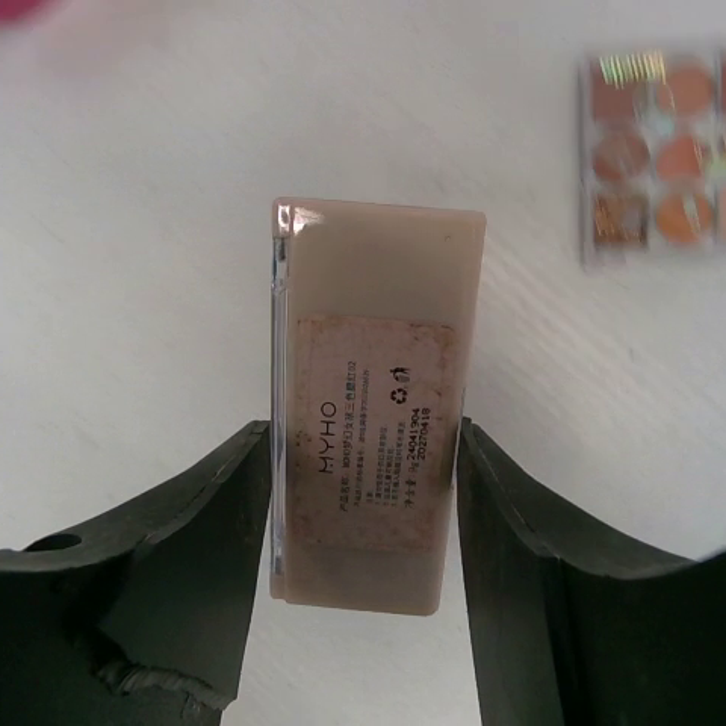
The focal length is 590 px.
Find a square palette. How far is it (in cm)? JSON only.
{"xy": [687, 129], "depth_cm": 19.9}
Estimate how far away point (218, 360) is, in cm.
22.7
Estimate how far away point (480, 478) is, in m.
0.11
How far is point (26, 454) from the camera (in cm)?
23.8
